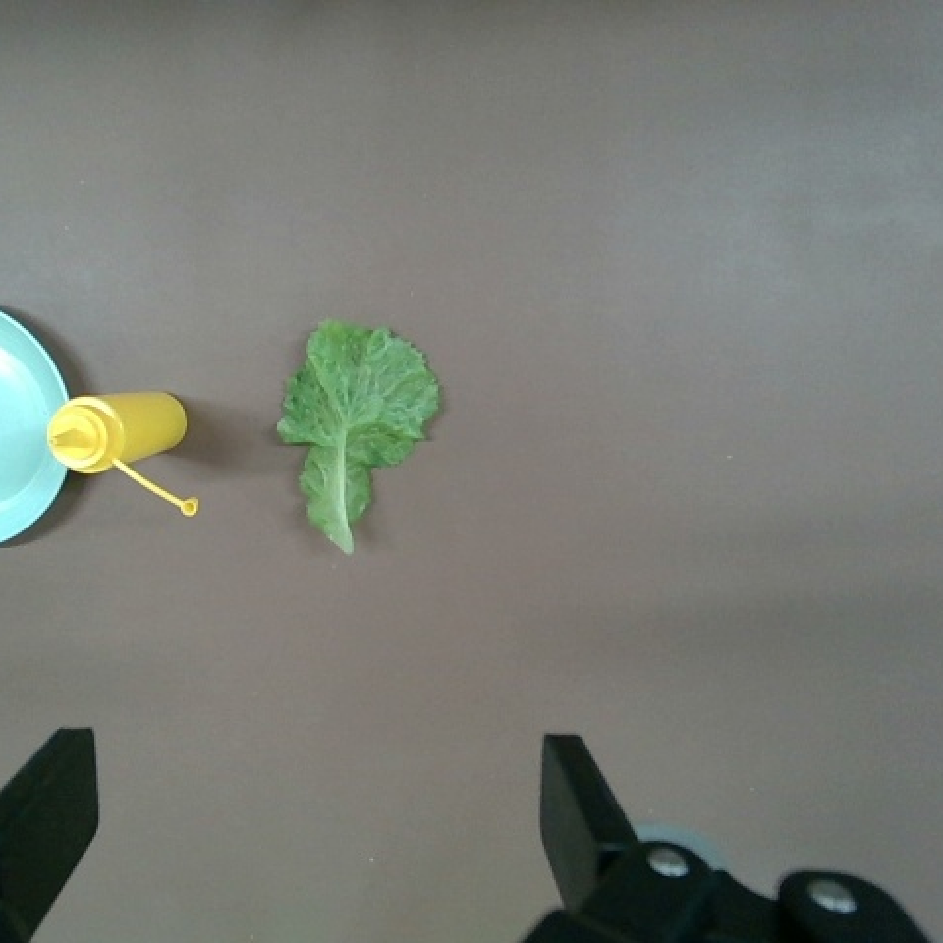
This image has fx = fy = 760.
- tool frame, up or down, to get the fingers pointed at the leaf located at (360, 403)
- up
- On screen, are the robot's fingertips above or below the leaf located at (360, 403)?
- below
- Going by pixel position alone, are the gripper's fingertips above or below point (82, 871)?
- above
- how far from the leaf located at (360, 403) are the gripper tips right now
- 427 millimeters
